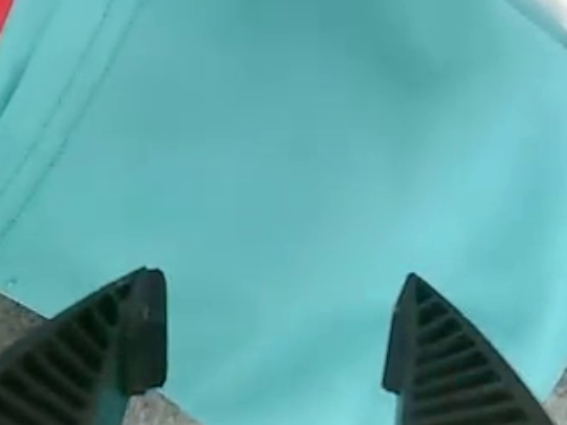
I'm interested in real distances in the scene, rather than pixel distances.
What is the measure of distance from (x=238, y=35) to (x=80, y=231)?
0.223 feet

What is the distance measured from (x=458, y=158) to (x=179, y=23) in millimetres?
73

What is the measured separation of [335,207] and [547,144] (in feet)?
0.17

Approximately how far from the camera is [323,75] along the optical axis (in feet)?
0.60

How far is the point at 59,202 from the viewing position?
0.658ft

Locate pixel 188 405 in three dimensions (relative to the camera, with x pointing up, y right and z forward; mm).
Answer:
(-55, -27, 224)

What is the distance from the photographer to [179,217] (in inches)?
7.91

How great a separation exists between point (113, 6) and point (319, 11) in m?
0.05

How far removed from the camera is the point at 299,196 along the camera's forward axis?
0.20 meters

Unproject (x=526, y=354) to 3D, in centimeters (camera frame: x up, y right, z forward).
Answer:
(-3.4, 5.8, 19.5)

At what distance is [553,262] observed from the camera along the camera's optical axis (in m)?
0.19

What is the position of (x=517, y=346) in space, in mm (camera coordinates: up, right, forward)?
(-32, 56, 195)

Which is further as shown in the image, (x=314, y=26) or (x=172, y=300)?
(x=172, y=300)

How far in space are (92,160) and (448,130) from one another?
0.09 m

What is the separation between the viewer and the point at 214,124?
0.19m

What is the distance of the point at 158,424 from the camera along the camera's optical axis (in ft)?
0.90

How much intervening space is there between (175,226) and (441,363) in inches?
4.15

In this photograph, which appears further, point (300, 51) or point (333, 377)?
point (333, 377)

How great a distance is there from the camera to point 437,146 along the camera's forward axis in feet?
0.62

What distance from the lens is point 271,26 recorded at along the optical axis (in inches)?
7.00
